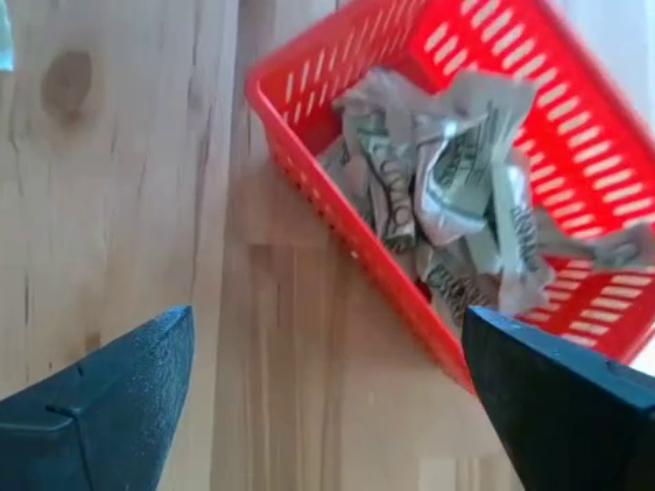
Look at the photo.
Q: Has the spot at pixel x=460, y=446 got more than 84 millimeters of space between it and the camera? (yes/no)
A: Yes
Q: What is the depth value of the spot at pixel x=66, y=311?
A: The camera is 157 millimeters from the spot at pixel x=66, y=311.
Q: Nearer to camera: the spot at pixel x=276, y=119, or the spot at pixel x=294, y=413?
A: I'd say the spot at pixel x=276, y=119.
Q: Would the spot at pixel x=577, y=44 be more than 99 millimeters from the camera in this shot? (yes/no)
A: Yes
